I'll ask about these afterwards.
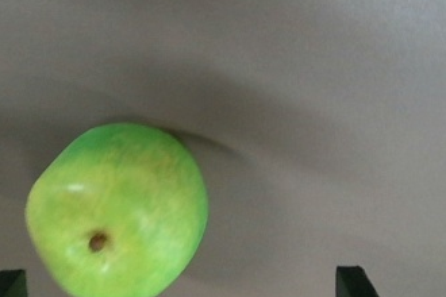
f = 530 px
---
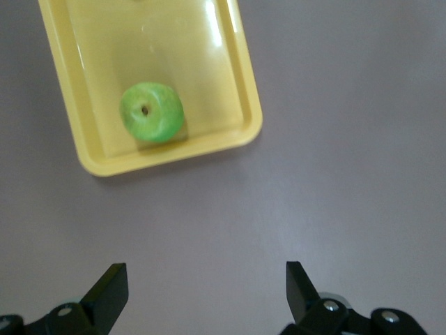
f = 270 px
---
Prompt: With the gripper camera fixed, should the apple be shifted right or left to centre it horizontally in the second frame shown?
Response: right

